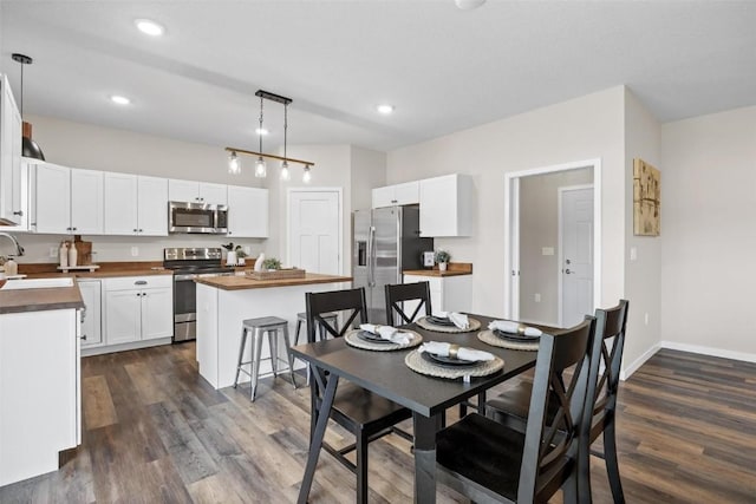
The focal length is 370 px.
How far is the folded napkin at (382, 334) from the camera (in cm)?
178.8
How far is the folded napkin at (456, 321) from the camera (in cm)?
212.1
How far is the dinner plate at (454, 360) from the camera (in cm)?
144.7
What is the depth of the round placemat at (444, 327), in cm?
213.1
